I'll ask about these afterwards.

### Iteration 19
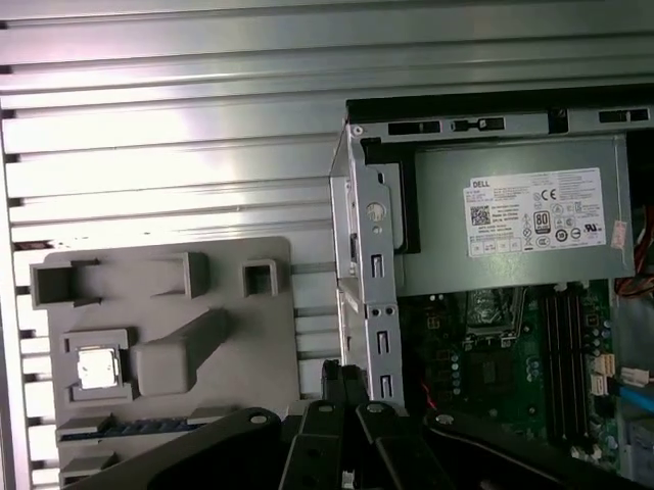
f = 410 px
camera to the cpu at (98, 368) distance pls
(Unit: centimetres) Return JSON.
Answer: {"value_cm": 34.5}
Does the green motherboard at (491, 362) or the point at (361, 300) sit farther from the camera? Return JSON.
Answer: {"value": "green motherboard at (491, 362)"}
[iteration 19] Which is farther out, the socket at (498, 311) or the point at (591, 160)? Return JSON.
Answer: {"value": "socket at (498, 311)"}

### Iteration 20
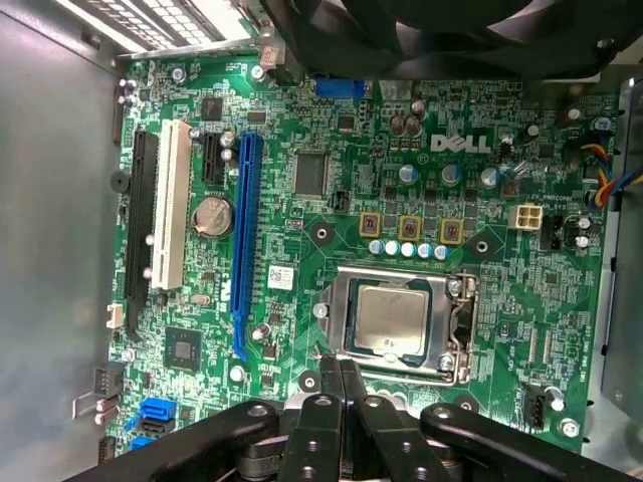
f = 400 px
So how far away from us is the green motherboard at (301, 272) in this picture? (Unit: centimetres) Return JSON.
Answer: {"value_cm": 20.1}
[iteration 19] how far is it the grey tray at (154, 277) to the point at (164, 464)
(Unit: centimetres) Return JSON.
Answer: {"value_cm": 29.9}
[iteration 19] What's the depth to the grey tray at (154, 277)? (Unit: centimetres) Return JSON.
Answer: {"value_cm": 35.9}
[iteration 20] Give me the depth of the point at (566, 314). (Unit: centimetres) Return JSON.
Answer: {"value_cm": 17.5}
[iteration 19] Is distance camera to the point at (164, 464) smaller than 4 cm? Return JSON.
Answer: {"value": false}
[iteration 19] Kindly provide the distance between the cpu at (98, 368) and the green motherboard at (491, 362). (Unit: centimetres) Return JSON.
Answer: {"value_cm": 34.4}
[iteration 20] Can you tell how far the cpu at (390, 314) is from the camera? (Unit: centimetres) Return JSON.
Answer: {"value_cm": 18.6}
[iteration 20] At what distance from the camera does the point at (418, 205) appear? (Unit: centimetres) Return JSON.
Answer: {"value_cm": 18.8}
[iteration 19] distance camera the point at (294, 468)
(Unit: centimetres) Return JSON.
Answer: {"value_cm": 8.3}
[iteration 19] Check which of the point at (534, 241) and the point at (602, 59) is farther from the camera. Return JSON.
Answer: {"value": "point at (602, 59)"}
